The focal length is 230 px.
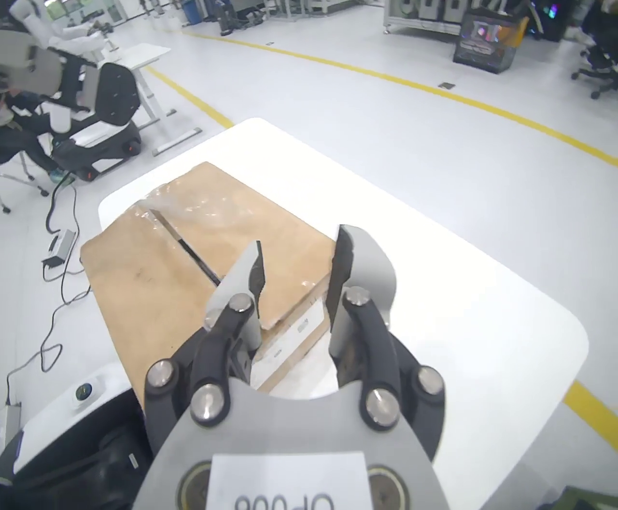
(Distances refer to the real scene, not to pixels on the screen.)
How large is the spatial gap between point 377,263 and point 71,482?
3.144 feet

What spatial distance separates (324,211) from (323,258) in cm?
27.1

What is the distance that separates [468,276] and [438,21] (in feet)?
11.694

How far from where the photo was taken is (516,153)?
1311mm

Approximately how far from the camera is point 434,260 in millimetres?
393

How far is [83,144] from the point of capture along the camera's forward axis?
175.0 centimetres

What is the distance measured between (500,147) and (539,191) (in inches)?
15.54

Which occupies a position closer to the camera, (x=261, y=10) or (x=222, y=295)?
(x=222, y=295)

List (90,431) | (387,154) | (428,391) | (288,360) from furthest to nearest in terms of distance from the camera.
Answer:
(387,154), (90,431), (288,360), (428,391)

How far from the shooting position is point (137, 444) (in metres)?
0.635

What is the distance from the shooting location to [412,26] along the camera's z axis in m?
2.598

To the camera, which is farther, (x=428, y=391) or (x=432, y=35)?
(x=432, y=35)

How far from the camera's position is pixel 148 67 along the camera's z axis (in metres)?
3.663

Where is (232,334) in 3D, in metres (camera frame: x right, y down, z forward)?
(-0.021, 0.027, 0.074)

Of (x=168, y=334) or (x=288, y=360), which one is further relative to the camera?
(x=288, y=360)

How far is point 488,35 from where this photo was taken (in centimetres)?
179.9

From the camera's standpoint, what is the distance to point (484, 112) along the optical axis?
1.586 metres

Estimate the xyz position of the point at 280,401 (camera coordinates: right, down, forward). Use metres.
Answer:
(-0.004, 0.039, 0.059)

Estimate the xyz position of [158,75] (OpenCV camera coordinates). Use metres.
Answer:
(-2.062, -2.576, 3.291)

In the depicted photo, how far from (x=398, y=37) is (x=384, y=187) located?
276.0cm

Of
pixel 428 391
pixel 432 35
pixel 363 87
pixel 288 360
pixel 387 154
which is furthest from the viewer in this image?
pixel 432 35

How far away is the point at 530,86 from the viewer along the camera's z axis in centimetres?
169.7

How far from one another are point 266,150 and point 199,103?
238.3cm
